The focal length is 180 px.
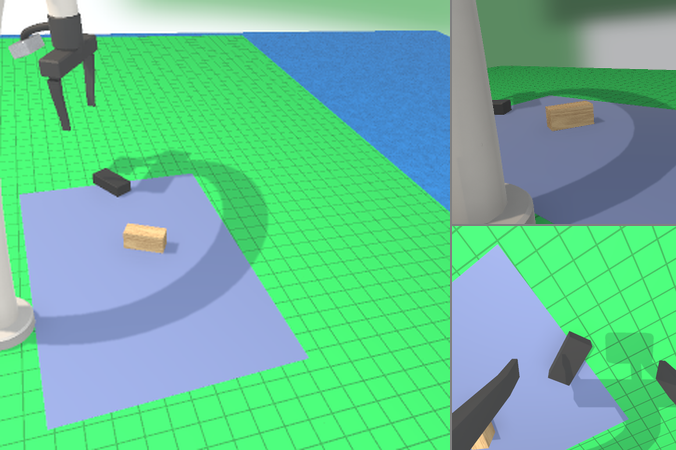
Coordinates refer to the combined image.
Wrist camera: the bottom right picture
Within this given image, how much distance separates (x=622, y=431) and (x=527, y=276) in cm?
33.8

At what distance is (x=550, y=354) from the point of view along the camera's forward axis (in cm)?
29.2

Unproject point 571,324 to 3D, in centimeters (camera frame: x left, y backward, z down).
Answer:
(-1.2, -27.2, -2.1)

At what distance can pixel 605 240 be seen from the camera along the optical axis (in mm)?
227

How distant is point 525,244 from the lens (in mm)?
231

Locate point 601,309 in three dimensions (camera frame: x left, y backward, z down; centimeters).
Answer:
(-5.5, -26.3, -4.1)

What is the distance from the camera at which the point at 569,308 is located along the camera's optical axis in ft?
0.861

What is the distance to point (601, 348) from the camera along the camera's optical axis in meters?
0.288

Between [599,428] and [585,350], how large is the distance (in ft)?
0.625

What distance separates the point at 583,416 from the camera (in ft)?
1.133

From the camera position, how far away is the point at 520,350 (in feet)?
0.951

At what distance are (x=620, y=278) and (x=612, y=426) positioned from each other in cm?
27.8

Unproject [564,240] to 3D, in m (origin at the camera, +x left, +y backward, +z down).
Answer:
(0.000, -0.228, -0.122)

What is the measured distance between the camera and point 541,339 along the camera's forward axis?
28.2 centimetres

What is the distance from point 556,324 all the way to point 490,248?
128mm

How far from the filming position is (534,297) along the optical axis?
0.256m

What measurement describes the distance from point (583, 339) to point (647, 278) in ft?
0.401

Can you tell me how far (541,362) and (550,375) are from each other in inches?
1.18
